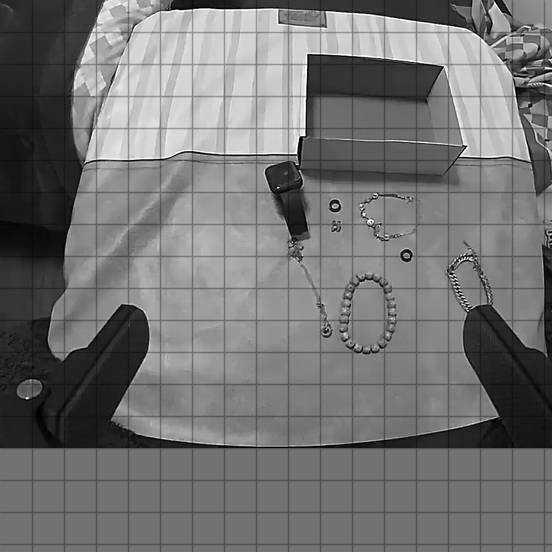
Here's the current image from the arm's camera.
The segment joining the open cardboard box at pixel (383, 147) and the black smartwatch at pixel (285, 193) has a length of 11.5 cm.
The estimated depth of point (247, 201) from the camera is 43.3 cm.
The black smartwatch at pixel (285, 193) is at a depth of 38.7 cm.
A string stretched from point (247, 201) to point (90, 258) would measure 19.6 cm.
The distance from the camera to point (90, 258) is 40.3 cm.
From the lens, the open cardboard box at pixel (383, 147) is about 39.0 cm away.
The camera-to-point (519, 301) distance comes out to 38.4 cm.
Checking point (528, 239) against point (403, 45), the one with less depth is point (528, 239).
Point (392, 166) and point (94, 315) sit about 38.0 cm from each other.
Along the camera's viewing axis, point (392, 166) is 42.8 cm out.
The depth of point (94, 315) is 38.6 cm.
